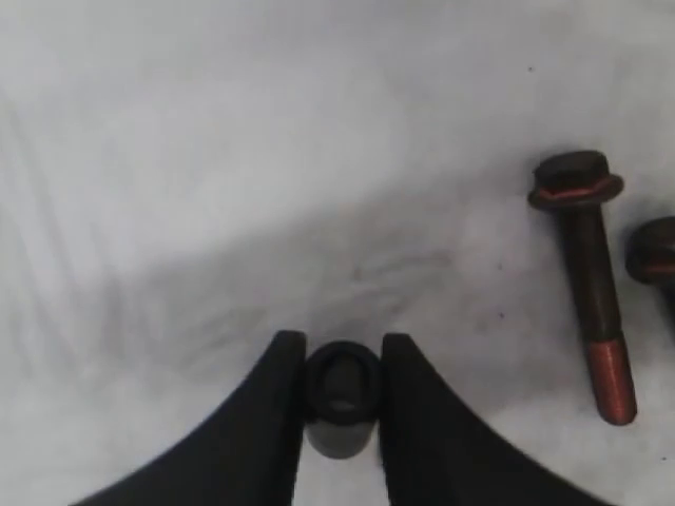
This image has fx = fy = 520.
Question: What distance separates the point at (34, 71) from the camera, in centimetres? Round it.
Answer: 12

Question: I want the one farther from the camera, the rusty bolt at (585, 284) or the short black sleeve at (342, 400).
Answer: rusty bolt

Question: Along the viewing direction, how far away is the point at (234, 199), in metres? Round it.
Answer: 0.12

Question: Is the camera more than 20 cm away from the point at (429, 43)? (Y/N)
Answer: N

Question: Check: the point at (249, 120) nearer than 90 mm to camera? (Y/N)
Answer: N

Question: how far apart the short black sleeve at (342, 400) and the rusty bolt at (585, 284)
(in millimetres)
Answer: 69

